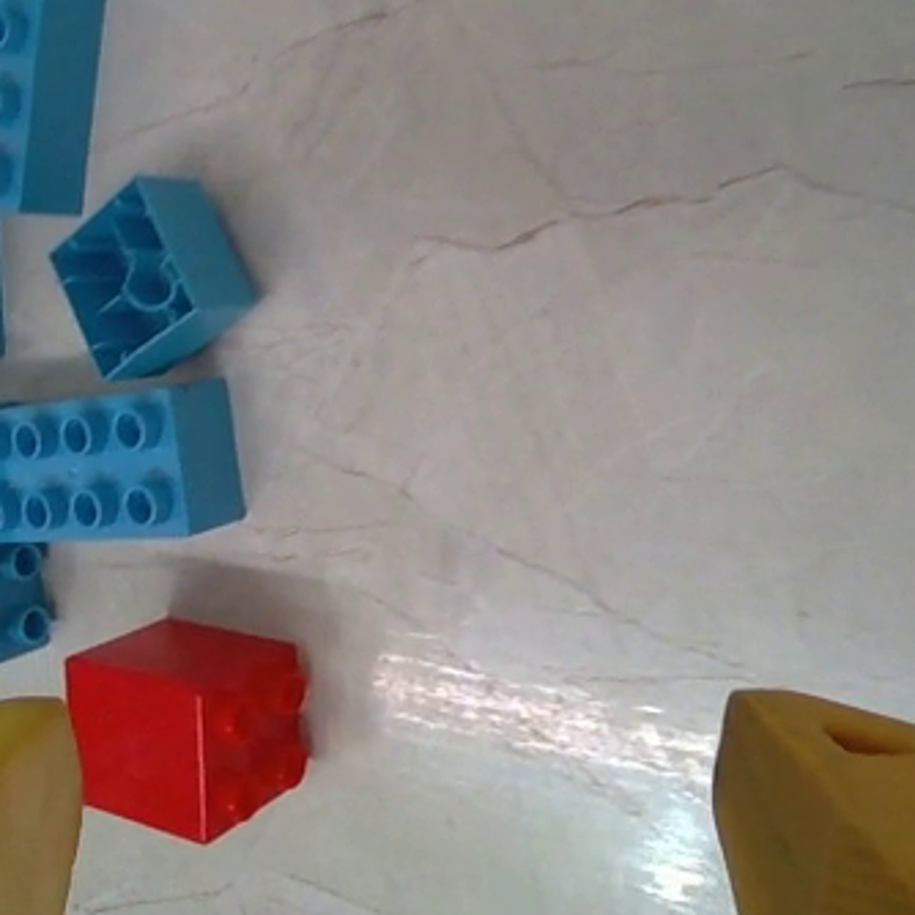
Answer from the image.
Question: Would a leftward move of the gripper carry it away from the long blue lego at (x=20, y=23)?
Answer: Nope.

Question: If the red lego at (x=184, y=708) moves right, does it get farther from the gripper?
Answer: Nope.

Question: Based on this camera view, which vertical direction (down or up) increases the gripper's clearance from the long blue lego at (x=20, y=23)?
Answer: Down.

